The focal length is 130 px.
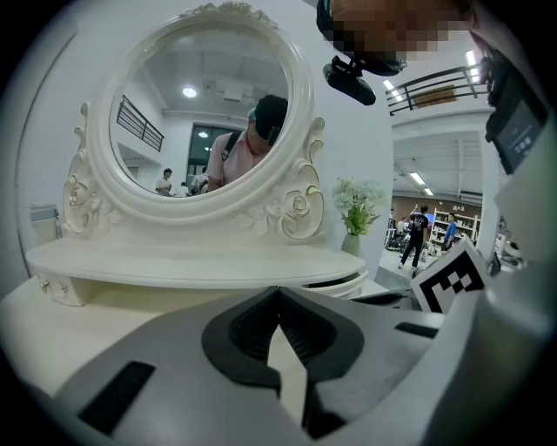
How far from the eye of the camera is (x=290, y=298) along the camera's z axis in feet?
0.27

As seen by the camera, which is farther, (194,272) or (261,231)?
(261,231)

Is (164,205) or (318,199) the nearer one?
(164,205)

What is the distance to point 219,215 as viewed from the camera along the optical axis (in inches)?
9.25

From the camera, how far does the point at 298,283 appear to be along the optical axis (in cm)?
17.4

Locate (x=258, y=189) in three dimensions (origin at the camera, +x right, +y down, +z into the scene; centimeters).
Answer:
(-3.8, -6.5, 24.9)

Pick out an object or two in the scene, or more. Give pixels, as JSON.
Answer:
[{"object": "oval mirror", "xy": [196, 114]}]

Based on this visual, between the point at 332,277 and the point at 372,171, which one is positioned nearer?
the point at 332,277

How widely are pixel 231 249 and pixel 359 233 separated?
32.3cm

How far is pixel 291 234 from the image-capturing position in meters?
0.31

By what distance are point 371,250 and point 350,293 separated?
0.50 m

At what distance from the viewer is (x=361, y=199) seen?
25.8 centimetres

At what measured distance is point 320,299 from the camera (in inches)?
3.11

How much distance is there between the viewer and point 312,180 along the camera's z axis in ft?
1.00

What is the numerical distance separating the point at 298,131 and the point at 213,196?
0.741ft

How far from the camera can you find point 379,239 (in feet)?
1.91

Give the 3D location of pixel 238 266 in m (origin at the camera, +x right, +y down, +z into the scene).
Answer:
(-0.061, 0.069, 0.193)

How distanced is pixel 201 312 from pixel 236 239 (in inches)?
8.26
